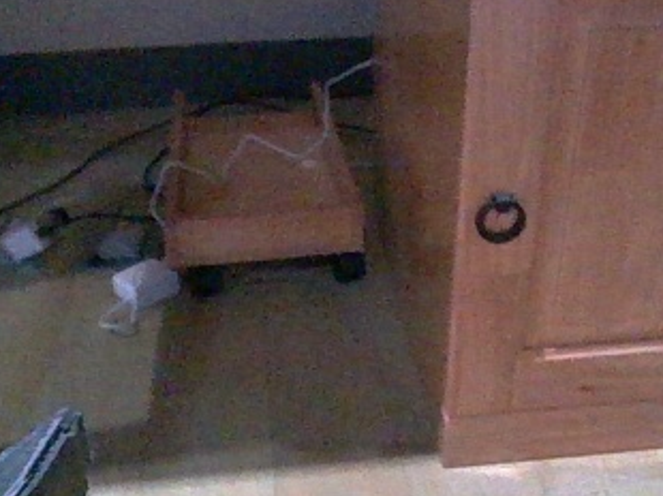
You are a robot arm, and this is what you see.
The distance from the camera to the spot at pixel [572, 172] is 0.697 m.
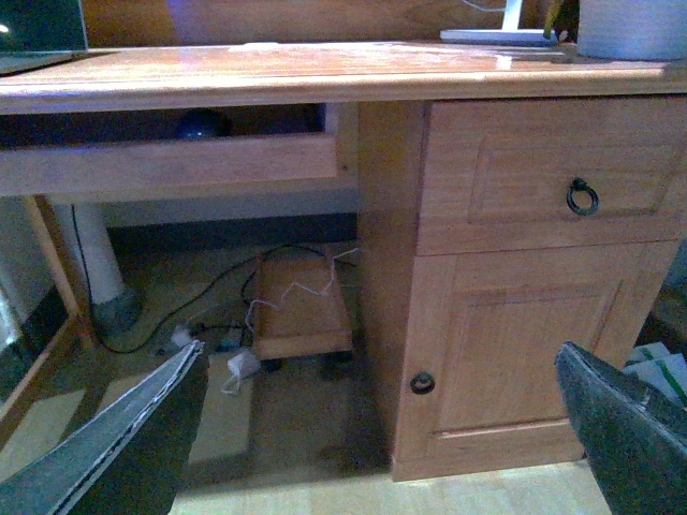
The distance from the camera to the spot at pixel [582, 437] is 0.092 m.
